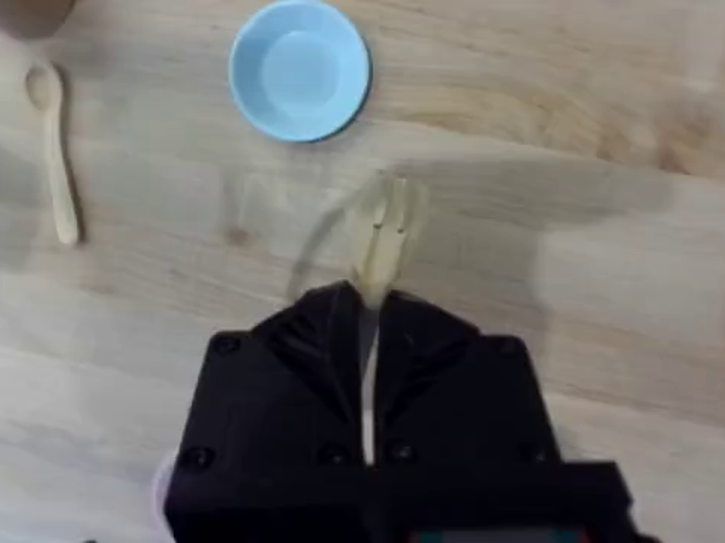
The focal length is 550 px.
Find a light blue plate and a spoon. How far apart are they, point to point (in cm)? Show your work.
Light blue plate: pixel (299, 70), depth ~ 31.5 cm
Spoon: pixel (44, 82), depth ~ 33.0 cm
Offset across the image ~ 15.4 cm
Depth offset = 33.0 - 31.5 = 1.5 cm
Straight-line distance = sqrt(offset across the image**2 + depth offset**2) = sqrt(15.4**2 + 1.5**2) = 15.5 cm
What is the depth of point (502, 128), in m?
0.31
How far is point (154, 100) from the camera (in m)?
0.33
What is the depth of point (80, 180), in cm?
33.4
